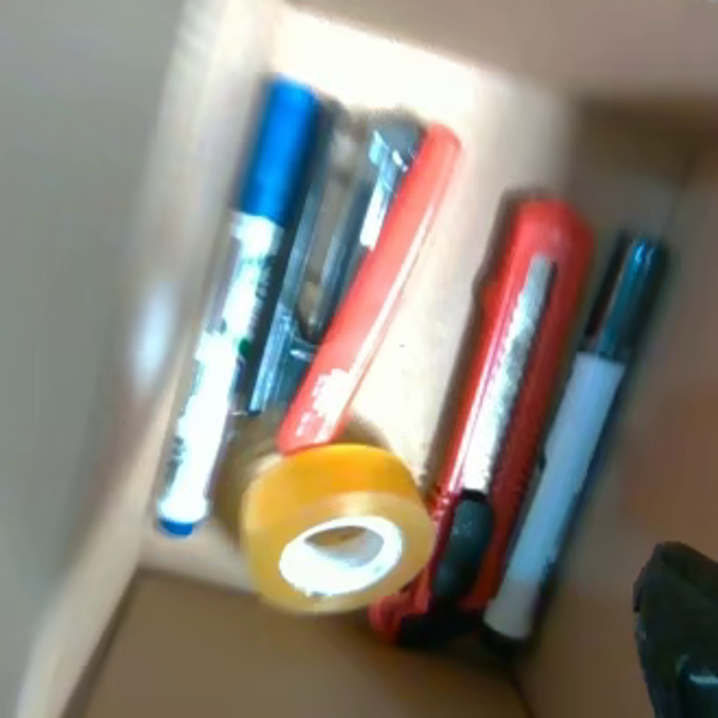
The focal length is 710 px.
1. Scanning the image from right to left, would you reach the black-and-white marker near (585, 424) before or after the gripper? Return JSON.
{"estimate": "before"}
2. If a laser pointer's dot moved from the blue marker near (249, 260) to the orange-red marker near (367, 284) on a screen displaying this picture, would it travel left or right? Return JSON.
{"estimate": "right"}
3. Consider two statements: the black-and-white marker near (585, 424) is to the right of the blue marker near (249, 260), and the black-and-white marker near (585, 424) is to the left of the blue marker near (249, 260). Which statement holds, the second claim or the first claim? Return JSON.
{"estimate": "the first claim"}
